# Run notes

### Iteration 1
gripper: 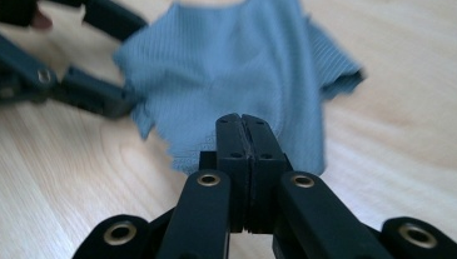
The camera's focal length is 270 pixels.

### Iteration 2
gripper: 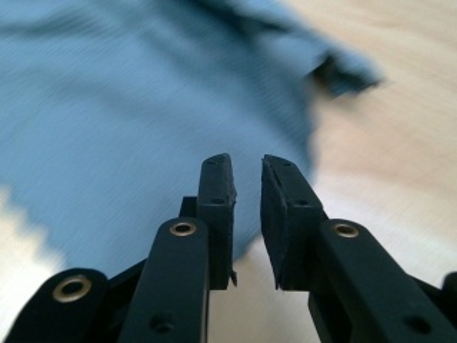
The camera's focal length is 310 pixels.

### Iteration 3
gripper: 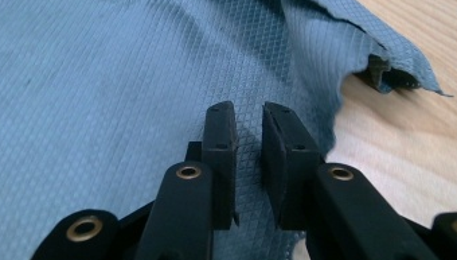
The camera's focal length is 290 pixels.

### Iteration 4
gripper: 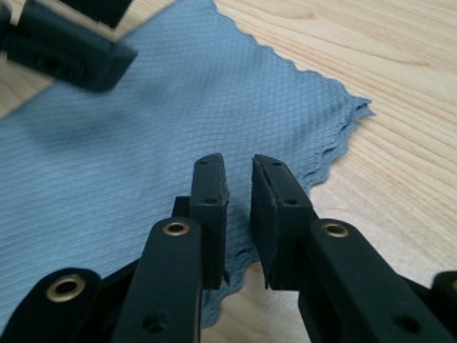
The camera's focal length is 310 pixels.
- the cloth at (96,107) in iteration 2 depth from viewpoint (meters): 0.152
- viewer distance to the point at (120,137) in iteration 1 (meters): 0.156
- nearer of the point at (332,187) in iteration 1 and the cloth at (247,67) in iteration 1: point at (332,187) in iteration 1
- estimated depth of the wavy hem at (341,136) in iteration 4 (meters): 0.137
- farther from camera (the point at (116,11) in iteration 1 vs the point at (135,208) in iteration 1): point at (116,11) in iteration 1
